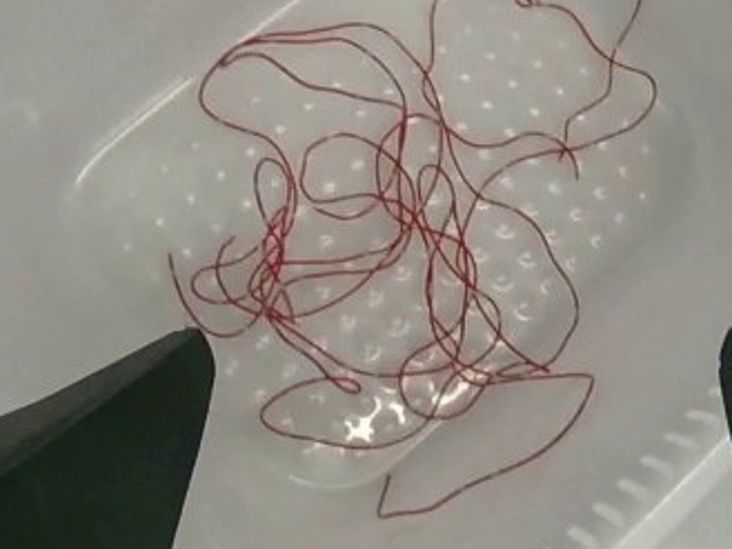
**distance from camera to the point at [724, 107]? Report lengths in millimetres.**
409 millimetres

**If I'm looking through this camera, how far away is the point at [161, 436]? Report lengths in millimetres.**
132 millimetres

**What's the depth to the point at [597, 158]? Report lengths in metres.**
0.437 metres

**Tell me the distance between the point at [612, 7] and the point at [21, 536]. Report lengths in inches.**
16.0 inches

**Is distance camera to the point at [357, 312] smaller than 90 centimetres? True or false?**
True

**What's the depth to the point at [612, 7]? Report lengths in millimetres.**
430 millimetres

